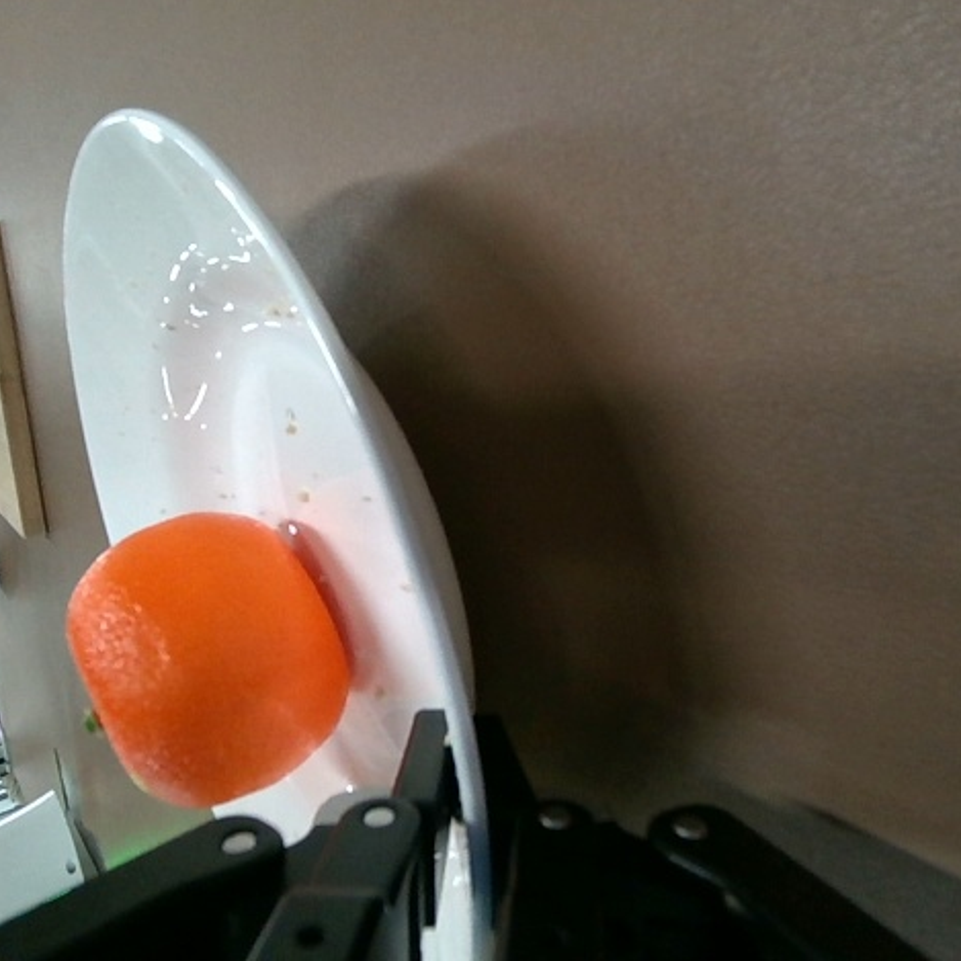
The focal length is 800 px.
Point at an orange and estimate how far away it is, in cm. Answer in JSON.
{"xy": [205, 644], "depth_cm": 18.4}
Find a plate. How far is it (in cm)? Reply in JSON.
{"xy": [224, 398], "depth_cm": 23.8}
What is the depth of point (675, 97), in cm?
12.2
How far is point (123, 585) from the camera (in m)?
0.187
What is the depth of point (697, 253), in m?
0.124
